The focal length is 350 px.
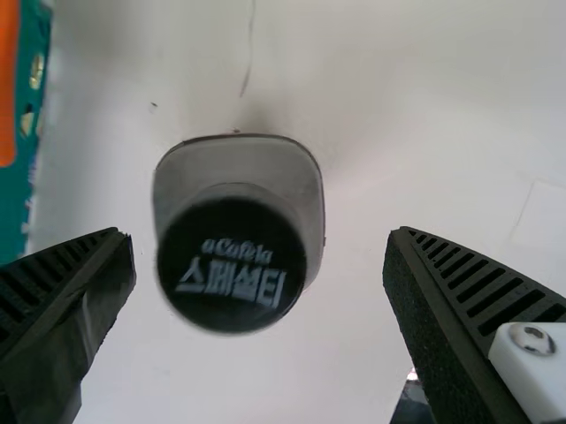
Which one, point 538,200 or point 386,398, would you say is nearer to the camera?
point 538,200

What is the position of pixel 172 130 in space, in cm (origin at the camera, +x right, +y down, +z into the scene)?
(-7.5, -5.2, 23.3)

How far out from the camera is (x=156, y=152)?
0.23 metres

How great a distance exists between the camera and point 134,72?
0.732 feet

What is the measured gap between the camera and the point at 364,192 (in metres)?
0.25

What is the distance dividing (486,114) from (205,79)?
0.656 ft

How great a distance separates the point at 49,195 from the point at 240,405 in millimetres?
218

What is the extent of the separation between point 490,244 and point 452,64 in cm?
14.0

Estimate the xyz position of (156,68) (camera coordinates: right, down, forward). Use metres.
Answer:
(-0.082, -0.090, 0.224)

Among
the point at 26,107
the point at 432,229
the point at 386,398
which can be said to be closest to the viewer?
the point at 26,107

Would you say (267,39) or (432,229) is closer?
(267,39)

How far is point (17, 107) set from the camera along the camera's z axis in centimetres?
18.6

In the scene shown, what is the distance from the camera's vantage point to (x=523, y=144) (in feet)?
0.83

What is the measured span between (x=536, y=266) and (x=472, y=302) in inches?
10.16

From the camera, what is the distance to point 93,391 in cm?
26.9

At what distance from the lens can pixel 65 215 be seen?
0.784 feet

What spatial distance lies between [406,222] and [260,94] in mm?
142

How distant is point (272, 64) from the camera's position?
228 mm

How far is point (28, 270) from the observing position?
88mm

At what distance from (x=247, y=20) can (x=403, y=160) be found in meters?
0.14

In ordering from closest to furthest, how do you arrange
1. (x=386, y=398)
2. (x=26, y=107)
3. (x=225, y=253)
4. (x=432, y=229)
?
(x=225, y=253) → (x=26, y=107) → (x=432, y=229) → (x=386, y=398)

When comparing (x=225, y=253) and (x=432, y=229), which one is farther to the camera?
(x=432, y=229)

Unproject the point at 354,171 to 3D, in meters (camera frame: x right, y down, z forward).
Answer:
(0.051, -0.025, 0.248)
